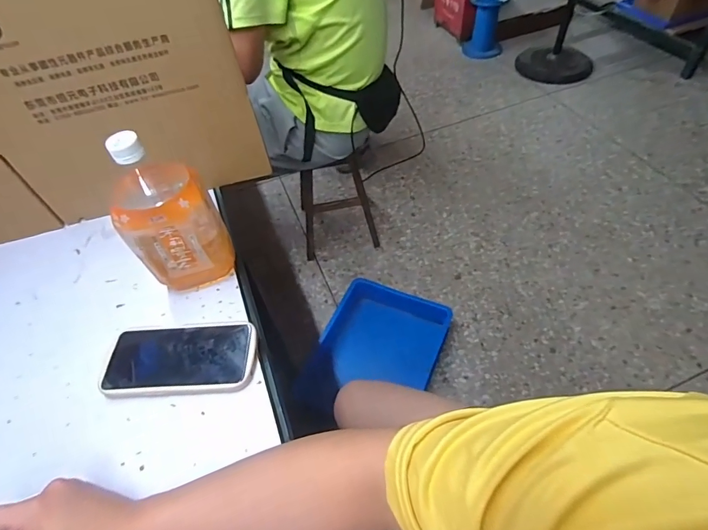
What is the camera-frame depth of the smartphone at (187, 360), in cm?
45.0
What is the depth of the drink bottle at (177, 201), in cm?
45.2
